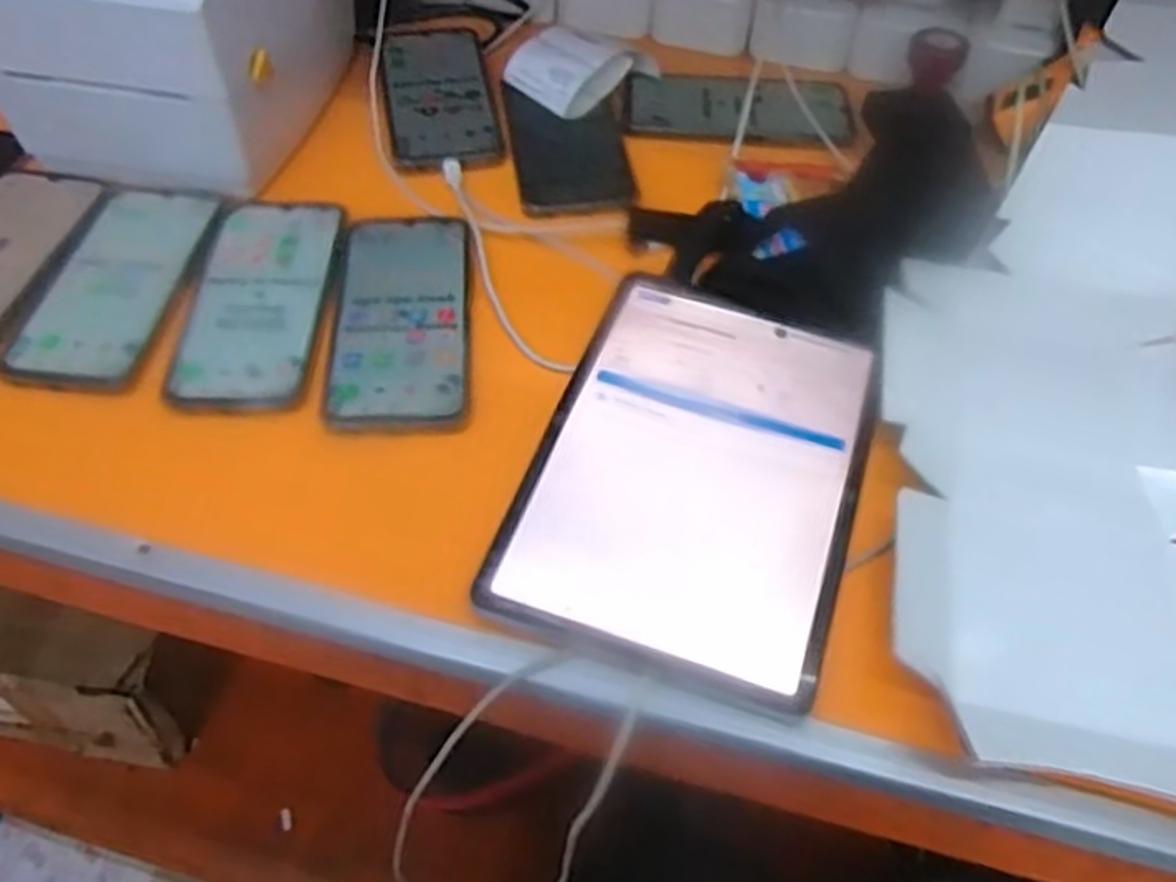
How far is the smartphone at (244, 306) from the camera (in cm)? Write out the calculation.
Edges: (278, 204), (227, 408)
True size across the view ≈ 12.6 cm
Apparent size = √((278 − 227)² + (408 − 204)²) = 210 px
Focal length ≈ 960 px
Depth = focal length × true size / apparent size = 960 × 12.6 / 210 = 57.6 cm
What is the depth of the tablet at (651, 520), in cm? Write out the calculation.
Edges: (755, 313), (640, 658)
True size across the view ≈ 19.2 cm
Apparent size = √((755 − 640)² + (658 − 313)²) = 364 px
Depth = focal length × true size / apparent size = 960 × 19.2 / 364 = 50.6 cm
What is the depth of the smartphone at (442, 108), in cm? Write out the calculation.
Edges: (436, 29), (436, 169)
True size across the view ≈ 10.6 cm
Apparent size = 169 − 29 = 140 px
Depth = focal length × true size / apparent size = 960 × 10.6 / 140 = 72.7 cm
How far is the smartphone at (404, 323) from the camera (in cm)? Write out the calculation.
Edges: (395, 220), (395, 429)
True size across the view ≈ 12.7 cm
Apparent size = 429 − 220 = 209 px
Depth = focal length × true size / apparent size = 960 × 12.7 / 209 = 58.3 cm
